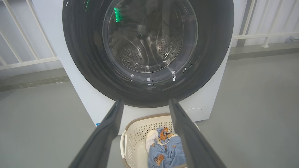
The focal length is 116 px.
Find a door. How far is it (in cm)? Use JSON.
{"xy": [209, 70], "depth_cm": 38.8}
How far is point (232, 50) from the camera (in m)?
1.285
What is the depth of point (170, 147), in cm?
45.2
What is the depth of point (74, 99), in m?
0.873
